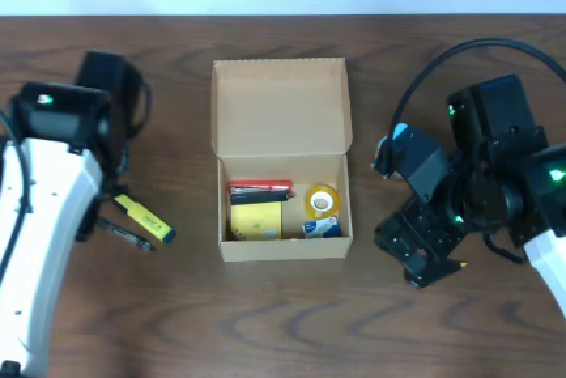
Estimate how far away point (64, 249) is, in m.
0.474
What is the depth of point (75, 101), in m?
0.482
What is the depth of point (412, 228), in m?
0.599
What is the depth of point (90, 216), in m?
0.647
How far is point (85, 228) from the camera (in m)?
0.642
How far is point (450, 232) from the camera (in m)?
0.605
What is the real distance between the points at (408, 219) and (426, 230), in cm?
2.3
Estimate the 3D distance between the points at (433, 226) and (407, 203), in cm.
3.5
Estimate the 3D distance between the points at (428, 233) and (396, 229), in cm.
3.2
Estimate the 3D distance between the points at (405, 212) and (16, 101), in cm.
36.7
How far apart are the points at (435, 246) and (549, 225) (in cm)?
18.2
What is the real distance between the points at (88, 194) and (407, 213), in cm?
30.3
